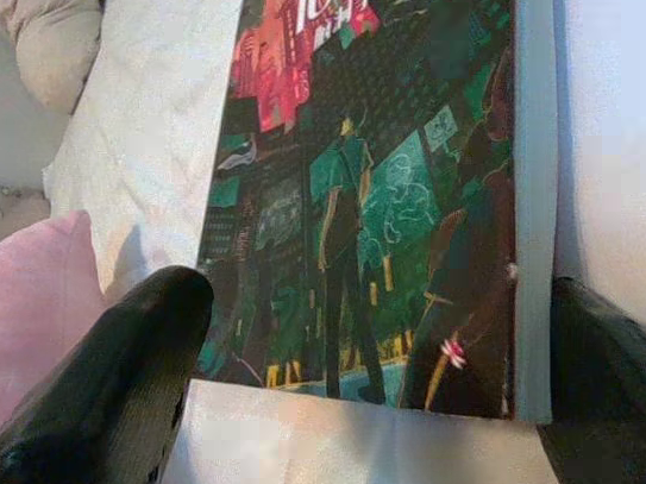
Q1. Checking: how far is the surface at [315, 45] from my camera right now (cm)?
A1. 16.6 centimetres

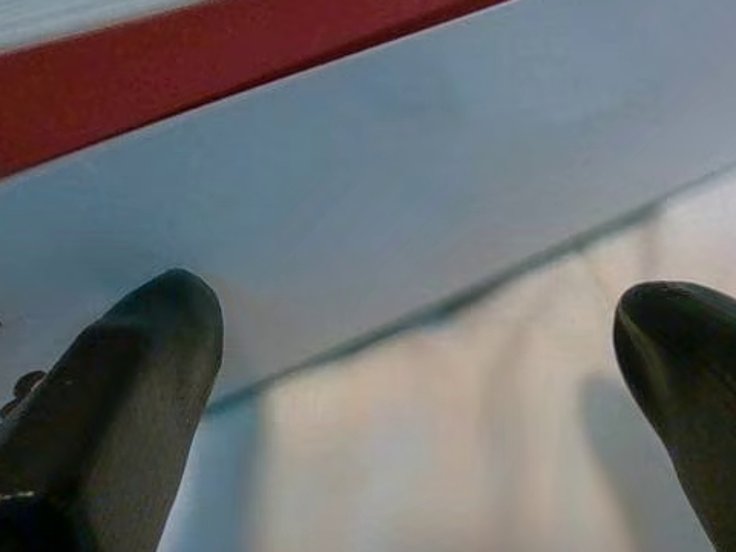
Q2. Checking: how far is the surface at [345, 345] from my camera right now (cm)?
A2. 12.9 centimetres

